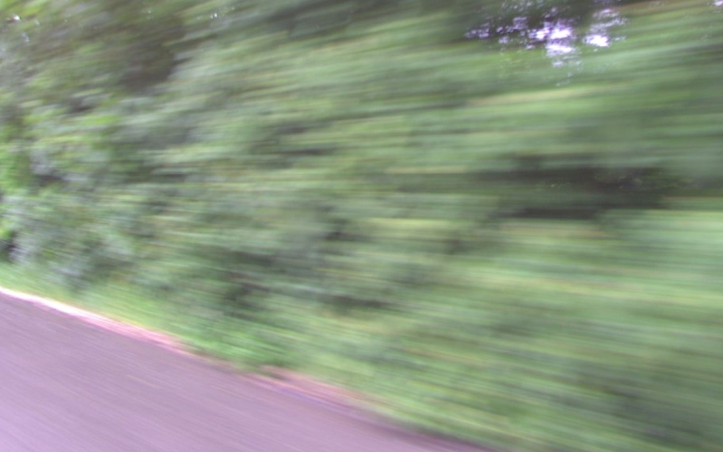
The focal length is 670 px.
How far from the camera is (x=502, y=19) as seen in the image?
3849 mm

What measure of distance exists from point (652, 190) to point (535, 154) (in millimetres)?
2332

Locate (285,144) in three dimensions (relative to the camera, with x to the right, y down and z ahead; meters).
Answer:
(-0.55, -0.58, 4.85)

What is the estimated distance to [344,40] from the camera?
4.40m

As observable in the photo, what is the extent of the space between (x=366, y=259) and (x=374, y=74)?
4.02 ft

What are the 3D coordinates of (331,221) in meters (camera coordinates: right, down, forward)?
(-0.20, -0.03, 4.63)

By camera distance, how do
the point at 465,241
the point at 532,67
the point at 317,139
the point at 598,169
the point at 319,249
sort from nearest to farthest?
the point at 532,67 < the point at 598,169 < the point at 465,241 < the point at 317,139 < the point at 319,249

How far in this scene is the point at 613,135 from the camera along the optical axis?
3054 mm

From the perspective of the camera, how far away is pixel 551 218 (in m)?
4.03

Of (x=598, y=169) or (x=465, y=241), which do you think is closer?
(x=598, y=169)

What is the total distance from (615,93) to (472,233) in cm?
116

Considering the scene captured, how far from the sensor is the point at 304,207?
4.53 m

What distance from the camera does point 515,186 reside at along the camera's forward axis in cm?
370

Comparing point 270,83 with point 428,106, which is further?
point 270,83

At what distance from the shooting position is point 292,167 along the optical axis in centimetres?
478

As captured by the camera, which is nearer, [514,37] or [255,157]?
[514,37]

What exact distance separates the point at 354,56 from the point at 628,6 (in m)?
1.62

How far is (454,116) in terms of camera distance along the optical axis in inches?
150

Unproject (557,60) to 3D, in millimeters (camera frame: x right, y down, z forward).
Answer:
(1089, -894, 3658)

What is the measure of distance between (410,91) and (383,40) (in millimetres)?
893

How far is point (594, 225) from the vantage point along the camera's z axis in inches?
170

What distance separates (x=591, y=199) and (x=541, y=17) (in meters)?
1.01

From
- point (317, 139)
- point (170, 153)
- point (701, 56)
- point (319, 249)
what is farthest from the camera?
point (170, 153)
